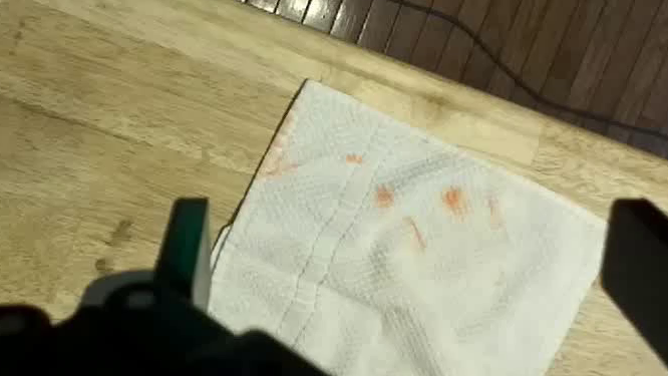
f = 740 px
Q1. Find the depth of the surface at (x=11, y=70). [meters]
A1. The camera is 0.452 m from the surface at (x=11, y=70).

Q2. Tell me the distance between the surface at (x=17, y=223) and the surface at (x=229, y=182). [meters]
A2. Best guess: 0.143 m.

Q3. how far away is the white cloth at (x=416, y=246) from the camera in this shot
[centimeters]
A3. 53.6 cm.

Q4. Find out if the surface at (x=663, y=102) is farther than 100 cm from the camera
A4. yep

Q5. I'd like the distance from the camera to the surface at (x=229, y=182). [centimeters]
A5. Roughly 49.9 cm from the viewpoint.

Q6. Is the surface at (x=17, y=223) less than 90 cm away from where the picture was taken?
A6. yep

